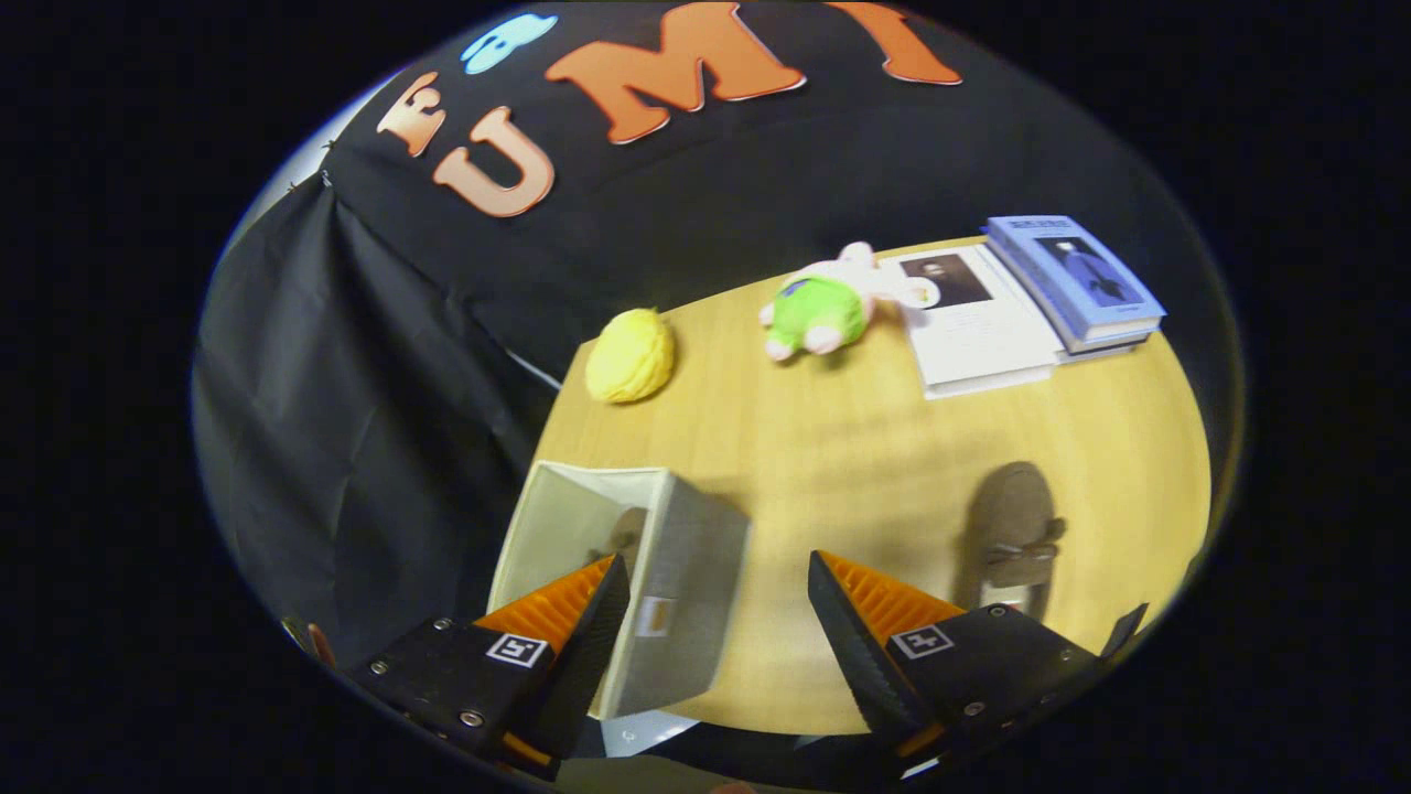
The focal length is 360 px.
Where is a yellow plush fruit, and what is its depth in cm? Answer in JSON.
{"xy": [634, 351], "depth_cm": 54.5}
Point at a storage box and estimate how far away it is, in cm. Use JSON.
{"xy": [590, 511], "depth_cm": 41.4}
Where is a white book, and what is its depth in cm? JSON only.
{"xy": [987, 345], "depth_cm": 33.0}
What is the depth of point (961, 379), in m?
0.333
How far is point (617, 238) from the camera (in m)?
0.697
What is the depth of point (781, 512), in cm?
38.8
